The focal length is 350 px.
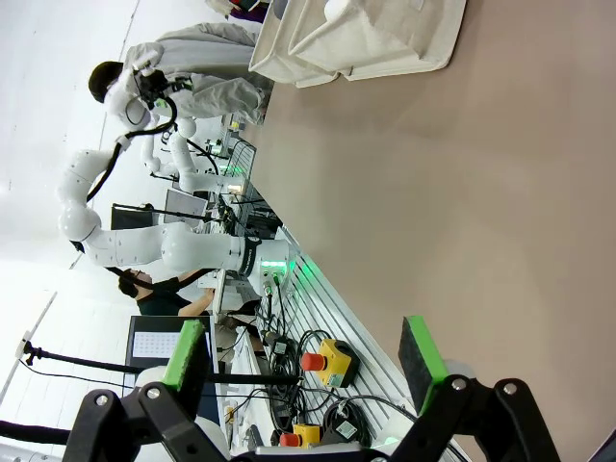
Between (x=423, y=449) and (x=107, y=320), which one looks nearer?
(x=423, y=449)

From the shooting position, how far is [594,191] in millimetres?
182

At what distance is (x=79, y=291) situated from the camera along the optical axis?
11.643 ft

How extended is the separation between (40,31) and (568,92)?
5.169 metres

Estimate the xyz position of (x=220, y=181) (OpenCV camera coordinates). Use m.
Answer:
(-0.552, -0.353, 2.125)

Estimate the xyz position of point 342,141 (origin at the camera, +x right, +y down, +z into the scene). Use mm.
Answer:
(55, -161, 563)

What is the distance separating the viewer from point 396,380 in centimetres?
55.2

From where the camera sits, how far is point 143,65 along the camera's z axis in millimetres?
829

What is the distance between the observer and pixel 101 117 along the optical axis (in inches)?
142.88

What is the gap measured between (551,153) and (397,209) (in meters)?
0.203

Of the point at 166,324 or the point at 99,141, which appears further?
the point at 99,141

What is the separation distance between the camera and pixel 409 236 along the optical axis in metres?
0.372

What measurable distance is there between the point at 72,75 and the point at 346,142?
14.687 ft

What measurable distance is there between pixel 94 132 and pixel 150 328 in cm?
352.6

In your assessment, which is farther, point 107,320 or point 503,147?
point 107,320

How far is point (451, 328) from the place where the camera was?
292 millimetres

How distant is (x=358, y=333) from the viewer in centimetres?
68.9

